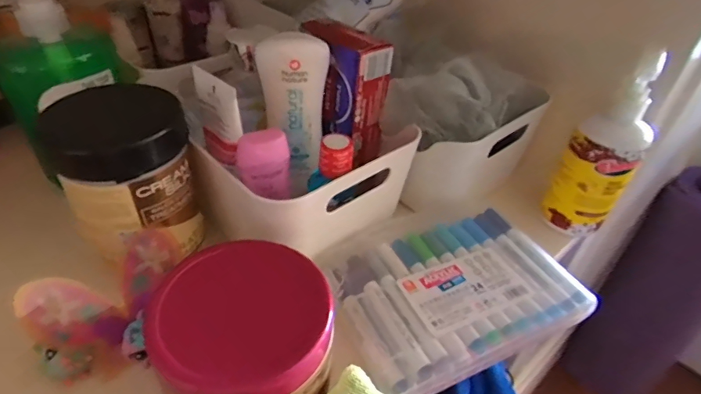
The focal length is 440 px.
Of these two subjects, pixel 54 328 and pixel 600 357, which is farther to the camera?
pixel 600 357

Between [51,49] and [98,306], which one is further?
[51,49]

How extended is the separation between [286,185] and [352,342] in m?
0.124

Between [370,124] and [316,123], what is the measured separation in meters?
0.050

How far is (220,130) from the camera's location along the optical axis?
1.117 ft

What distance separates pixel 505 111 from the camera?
1.414 ft

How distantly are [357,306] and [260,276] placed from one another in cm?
9.3

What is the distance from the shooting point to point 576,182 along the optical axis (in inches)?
15.76

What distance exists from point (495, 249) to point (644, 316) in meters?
0.859

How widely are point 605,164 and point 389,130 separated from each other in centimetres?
18.8

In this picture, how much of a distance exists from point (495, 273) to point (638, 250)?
28.93 inches

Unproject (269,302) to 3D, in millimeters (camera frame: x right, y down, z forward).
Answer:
(-50, 65, 273)

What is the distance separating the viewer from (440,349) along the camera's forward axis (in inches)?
11.95

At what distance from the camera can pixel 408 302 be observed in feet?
1.081

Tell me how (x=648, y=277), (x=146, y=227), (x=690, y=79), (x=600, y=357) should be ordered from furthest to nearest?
(x=600, y=357)
(x=648, y=277)
(x=690, y=79)
(x=146, y=227)

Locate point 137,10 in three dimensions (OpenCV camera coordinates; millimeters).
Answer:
(-284, -249, 588)

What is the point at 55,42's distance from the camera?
38.3cm

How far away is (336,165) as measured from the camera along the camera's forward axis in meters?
0.329

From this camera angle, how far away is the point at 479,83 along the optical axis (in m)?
0.382

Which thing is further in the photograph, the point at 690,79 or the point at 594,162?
the point at 690,79

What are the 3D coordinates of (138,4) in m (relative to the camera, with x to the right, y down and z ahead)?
(-0.280, -0.255, 0.584)

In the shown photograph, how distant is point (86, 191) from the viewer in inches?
11.44

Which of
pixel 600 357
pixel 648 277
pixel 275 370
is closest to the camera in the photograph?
pixel 275 370
